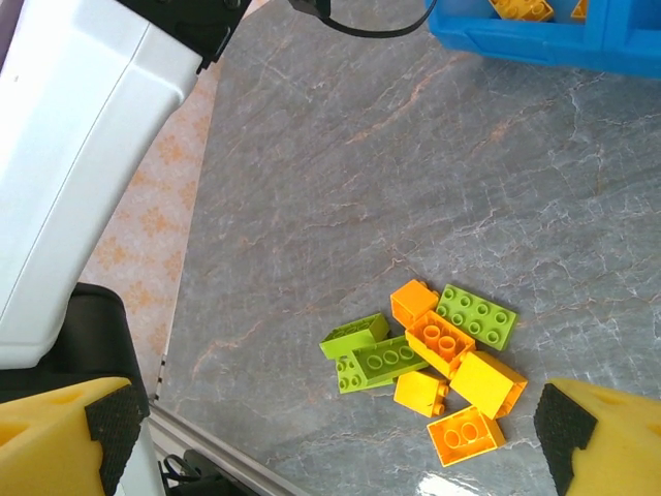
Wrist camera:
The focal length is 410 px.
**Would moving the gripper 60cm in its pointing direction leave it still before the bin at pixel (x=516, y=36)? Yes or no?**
no

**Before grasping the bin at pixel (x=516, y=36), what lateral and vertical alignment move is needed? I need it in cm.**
right: 13.8cm and up: 8.2cm

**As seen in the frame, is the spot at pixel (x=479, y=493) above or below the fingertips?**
below

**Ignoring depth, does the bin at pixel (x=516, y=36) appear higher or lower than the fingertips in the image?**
higher

